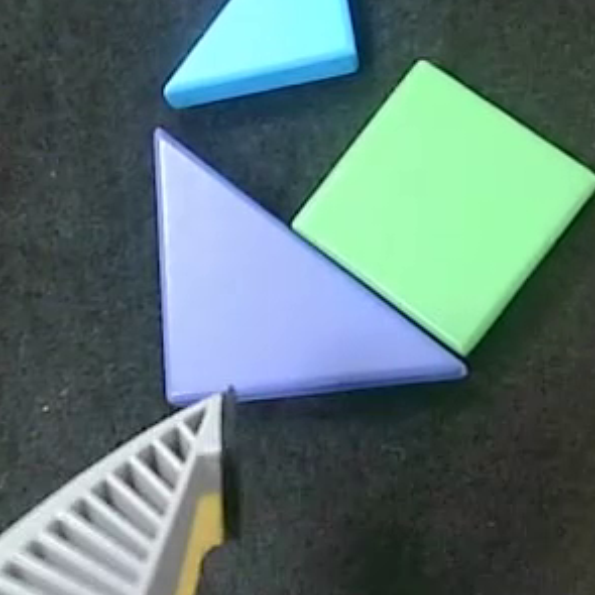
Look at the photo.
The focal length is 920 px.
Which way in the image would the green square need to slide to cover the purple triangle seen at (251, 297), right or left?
Left.
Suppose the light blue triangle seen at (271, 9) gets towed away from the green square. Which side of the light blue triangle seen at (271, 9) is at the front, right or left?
Left.
